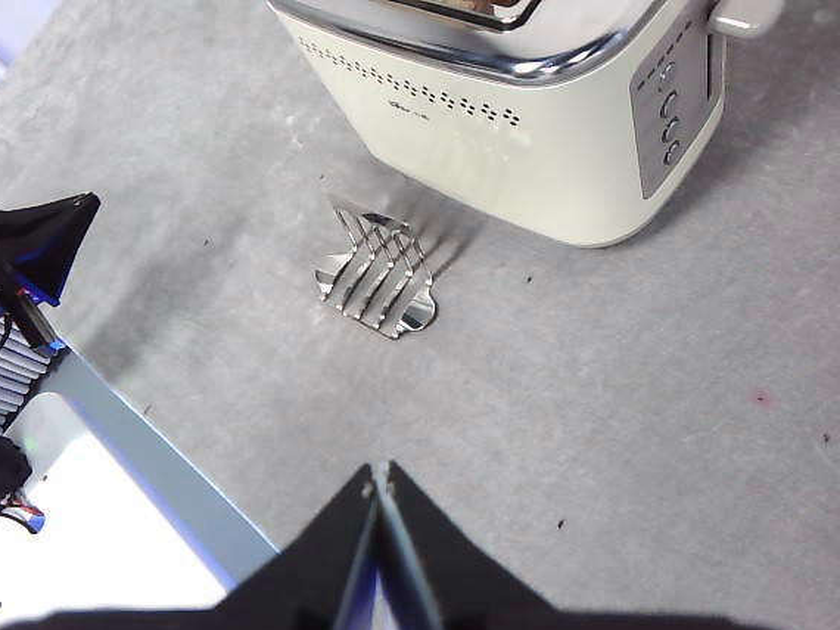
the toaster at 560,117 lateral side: Right.
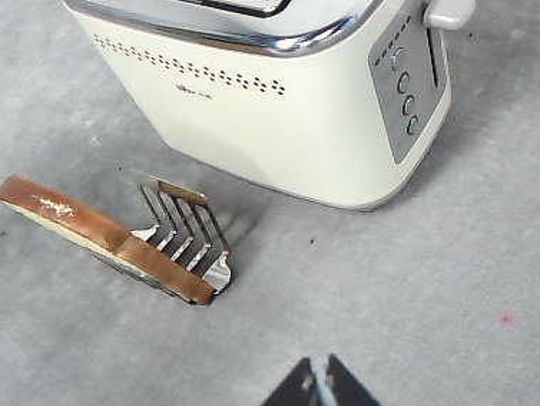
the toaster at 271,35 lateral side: Left.
